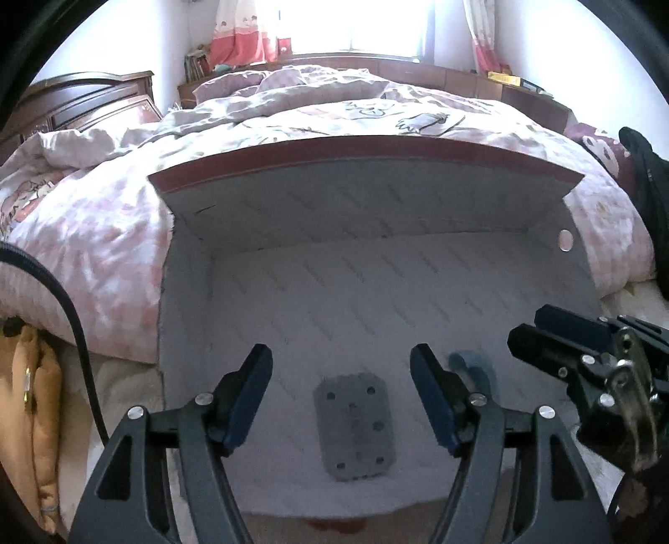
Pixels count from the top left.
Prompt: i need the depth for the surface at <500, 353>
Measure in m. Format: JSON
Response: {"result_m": 0.153}

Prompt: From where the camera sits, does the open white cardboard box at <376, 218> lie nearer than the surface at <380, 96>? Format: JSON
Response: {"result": true}

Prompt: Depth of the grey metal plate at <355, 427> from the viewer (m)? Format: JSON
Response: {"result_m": 0.132}

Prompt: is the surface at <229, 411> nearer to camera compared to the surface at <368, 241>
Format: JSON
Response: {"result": true}

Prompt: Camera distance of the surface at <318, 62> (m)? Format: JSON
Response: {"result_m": 1.488}

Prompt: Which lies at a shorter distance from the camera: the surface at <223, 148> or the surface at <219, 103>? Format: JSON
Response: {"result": "surface at <223, 148>"}

